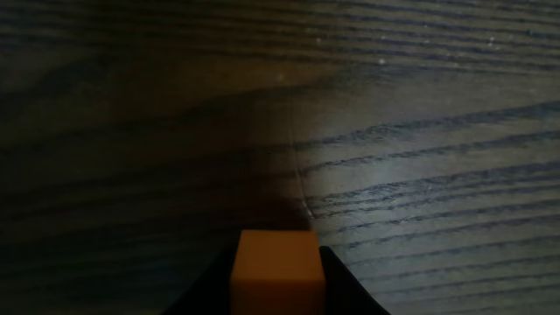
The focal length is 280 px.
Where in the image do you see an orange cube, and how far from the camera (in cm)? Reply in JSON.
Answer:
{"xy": [277, 273], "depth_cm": 7.4}

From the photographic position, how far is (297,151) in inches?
3.76

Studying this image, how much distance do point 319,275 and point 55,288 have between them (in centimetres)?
9.4

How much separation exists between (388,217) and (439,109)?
42 millimetres

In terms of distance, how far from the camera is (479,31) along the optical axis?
9.2 cm

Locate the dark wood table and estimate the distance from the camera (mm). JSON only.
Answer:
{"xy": [420, 131], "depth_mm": 98}

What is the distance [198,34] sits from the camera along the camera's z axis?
85 millimetres

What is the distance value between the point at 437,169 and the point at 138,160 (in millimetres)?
103

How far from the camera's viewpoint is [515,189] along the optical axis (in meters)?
0.11

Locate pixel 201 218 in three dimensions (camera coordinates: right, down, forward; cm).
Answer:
(-2.5, 2.1, 9.8)

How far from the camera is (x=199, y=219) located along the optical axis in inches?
3.86

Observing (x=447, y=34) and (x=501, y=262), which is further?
(x=501, y=262)

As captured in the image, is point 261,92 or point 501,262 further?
point 501,262

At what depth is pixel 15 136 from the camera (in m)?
0.09

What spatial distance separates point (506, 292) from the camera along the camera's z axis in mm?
116

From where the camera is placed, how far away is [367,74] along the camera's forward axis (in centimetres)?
9.2

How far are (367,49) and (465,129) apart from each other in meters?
0.05

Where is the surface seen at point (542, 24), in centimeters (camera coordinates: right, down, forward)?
(8.8, -4.4, 9.3)
